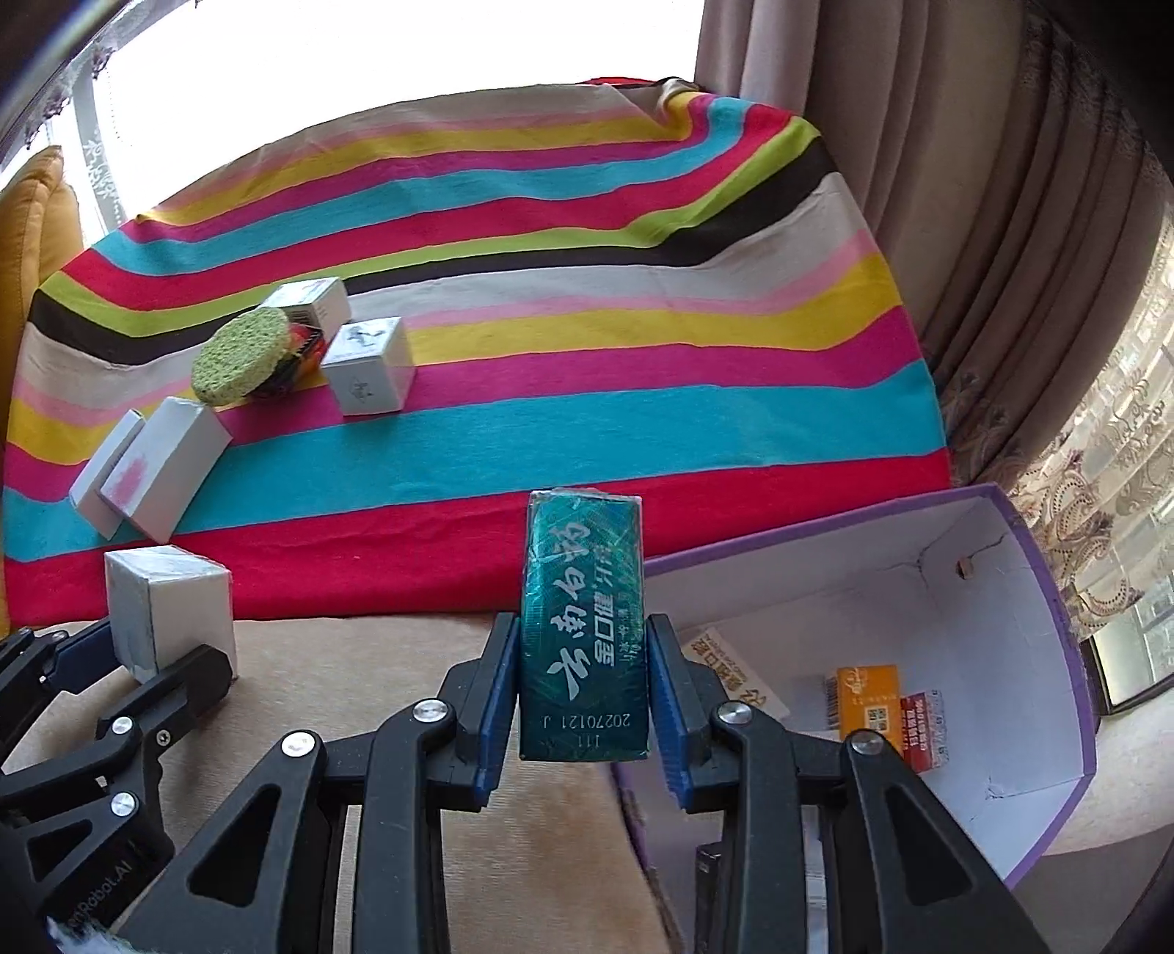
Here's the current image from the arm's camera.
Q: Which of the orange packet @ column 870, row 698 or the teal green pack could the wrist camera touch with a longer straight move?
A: the orange packet
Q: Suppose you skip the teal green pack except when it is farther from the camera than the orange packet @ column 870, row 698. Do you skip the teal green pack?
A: yes
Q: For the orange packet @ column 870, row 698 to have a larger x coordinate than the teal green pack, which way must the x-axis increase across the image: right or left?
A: right
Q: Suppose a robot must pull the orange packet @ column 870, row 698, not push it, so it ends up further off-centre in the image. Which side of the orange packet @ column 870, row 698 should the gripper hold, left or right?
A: right
